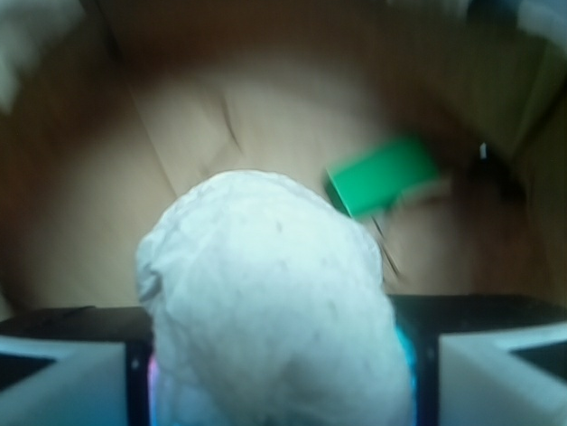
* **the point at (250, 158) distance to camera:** 18.1 cm
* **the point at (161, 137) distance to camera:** 17.7 cm
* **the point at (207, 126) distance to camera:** 18.3 cm
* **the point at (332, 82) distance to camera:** 18.6 cm
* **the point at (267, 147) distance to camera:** 18.4 cm
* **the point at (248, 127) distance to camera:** 18.5 cm
